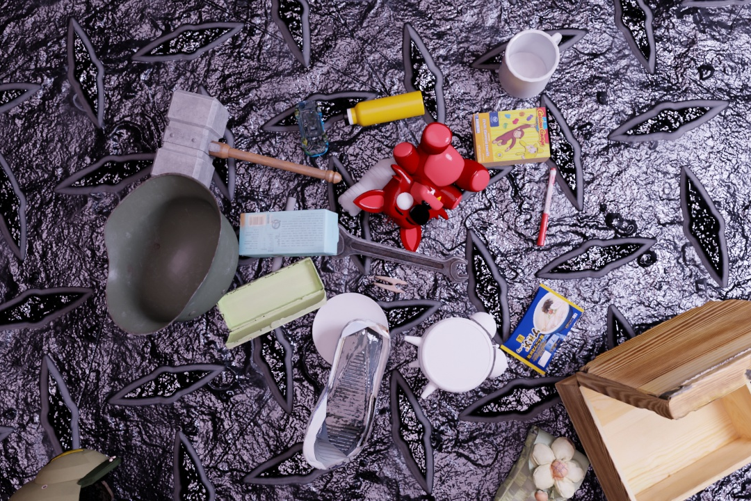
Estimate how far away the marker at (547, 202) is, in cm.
113.9
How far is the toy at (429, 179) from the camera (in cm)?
109.7
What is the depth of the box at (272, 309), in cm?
110.4
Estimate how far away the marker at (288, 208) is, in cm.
114.9
